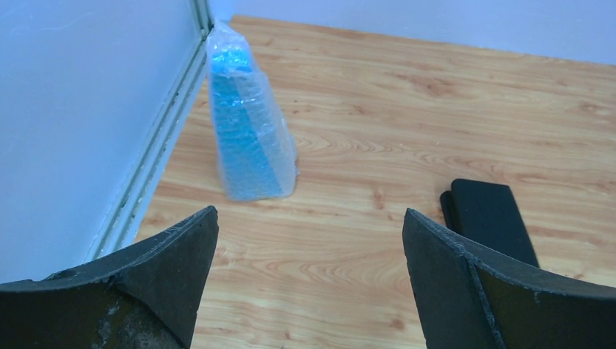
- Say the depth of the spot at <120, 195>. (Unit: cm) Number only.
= 47.4
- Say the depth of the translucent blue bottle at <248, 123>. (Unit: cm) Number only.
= 35.0
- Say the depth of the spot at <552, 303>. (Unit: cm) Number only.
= 5.7
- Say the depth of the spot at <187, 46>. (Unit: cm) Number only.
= 65.9
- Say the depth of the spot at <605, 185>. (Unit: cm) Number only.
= 50.4
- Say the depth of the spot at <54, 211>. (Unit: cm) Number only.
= 37.6
